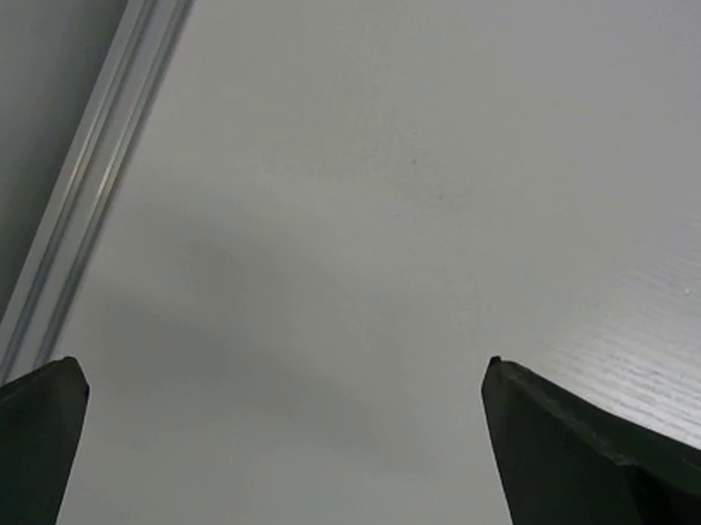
**closer one? the spot at (78, 412) / the spot at (90, 428)**
the spot at (78, 412)

**How far into the scene is the metal rail at (107, 156), counting from the camera? [cm]**
37.4 centimetres

**Depth of the spot at (152, 74) from the viewer? [cm]**
37.1 centimetres

**What's the depth to the spot at (332, 119)? [cm]**
34.4 centimetres

**Work out how far the spot at (428, 84) is from the camera's viewpoint. [cm]**
33.8 centimetres

**Say the depth of the spot at (81, 501). [cm]**
34.1 centimetres

**How far is the spot at (562, 67) from where the picture was taken? [cm]**
32.9 centimetres

